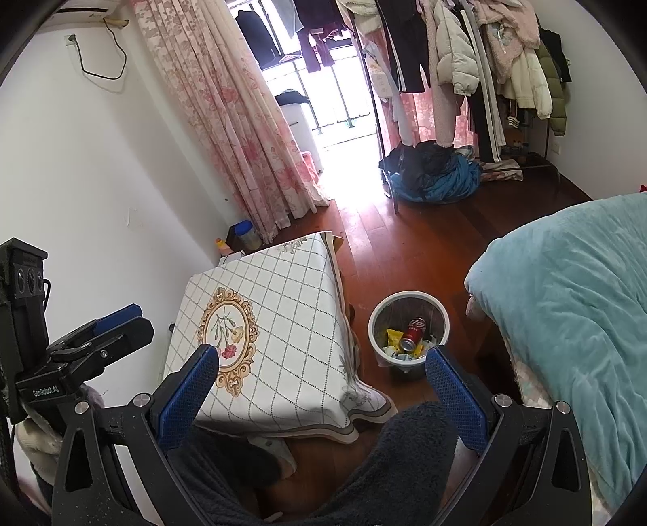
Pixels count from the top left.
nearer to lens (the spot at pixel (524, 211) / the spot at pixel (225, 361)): spot at pixel (225, 361)
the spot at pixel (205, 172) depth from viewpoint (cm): 150
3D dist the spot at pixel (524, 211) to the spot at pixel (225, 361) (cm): 169
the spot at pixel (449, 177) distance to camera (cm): 123
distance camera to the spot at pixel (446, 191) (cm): 127
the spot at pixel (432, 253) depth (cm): 117
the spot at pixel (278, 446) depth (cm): 69
